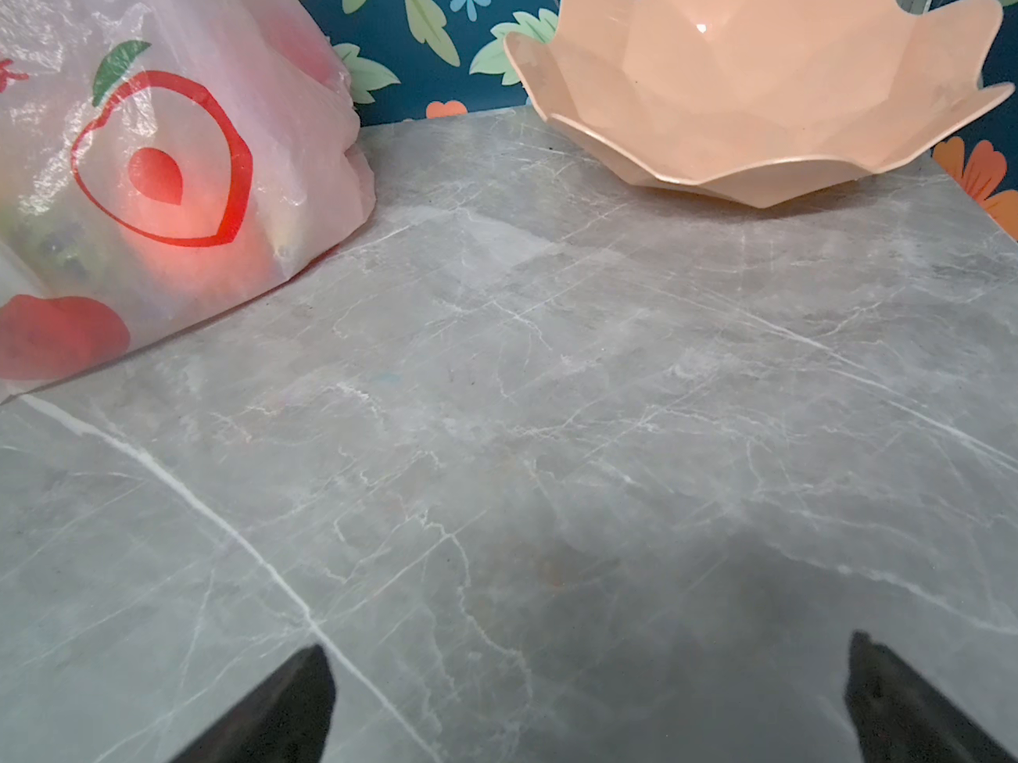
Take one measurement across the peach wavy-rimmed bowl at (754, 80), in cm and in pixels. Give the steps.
Actual span ≈ 23.3 cm
Edge pixels: (551, 123), (998, 5)
Span in the image = √((998 − 551)² + (123 − 5)²) = 462 px
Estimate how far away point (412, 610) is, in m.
0.17
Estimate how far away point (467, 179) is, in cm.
33.3
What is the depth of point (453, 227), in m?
0.30
